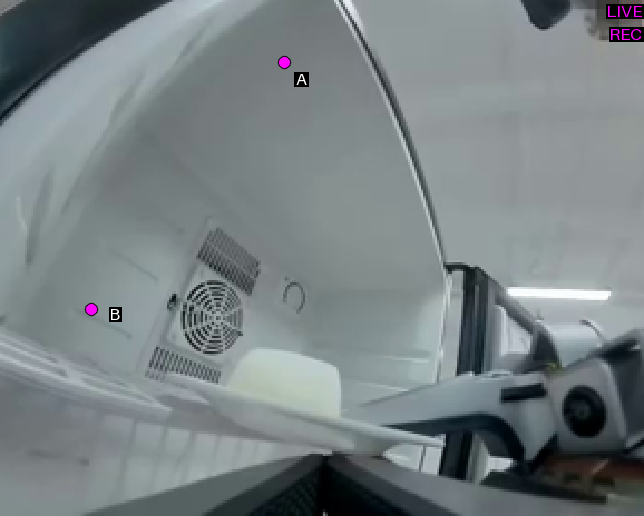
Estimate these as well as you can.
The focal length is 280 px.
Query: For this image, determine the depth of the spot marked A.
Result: approximately 18.9 cm
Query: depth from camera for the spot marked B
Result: approximately 19.4 cm
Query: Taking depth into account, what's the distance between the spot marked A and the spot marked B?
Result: approximately 24.4 cm
